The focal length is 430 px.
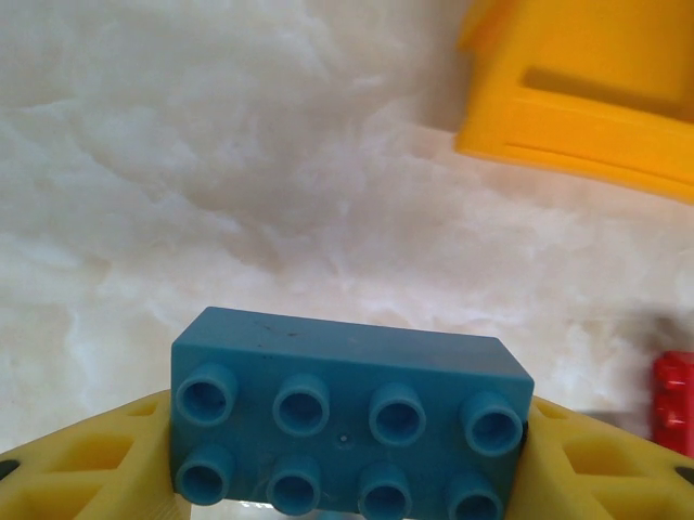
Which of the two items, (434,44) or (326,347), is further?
(434,44)

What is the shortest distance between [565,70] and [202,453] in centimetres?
20.8

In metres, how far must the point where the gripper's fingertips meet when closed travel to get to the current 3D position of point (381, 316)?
0.092

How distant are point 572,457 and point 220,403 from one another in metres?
0.060

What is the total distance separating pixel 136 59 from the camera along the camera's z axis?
173mm

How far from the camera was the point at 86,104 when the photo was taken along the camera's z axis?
0.172 m

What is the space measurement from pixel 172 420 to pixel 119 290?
0.374 ft

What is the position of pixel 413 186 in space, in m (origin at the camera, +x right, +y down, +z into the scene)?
(0.032, -0.033, 0.185)

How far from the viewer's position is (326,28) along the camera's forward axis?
0.594ft

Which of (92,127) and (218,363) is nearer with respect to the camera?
(218,363)

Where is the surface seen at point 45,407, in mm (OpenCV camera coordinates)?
(-119, 58, 170)

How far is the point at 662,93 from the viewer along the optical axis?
0.635ft

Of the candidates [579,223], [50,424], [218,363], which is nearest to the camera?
[218,363]

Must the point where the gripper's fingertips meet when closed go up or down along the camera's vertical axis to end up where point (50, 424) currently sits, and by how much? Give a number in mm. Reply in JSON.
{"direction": "down", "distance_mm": 31}

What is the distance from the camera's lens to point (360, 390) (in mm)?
75

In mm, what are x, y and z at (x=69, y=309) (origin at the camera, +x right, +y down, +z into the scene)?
(-109, 18, 171)

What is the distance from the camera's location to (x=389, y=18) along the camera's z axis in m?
0.184

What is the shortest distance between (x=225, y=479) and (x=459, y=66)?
183 mm

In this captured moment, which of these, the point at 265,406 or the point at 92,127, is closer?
the point at 265,406

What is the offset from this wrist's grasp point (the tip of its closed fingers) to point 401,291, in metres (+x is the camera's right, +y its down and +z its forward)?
(0.026, -0.022, 0.091)

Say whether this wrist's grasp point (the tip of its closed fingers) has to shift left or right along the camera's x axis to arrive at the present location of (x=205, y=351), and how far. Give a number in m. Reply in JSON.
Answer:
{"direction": "left", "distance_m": 0.024}

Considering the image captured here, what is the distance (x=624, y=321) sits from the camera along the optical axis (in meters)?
0.195

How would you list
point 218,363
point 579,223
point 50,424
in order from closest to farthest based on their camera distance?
1. point 218,363
2. point 50,424
3. point 579,223

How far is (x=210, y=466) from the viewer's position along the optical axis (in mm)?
73

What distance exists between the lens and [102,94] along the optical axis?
172 mm

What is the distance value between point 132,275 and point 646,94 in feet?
0.788

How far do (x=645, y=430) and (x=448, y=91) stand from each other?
18.0 centimetres
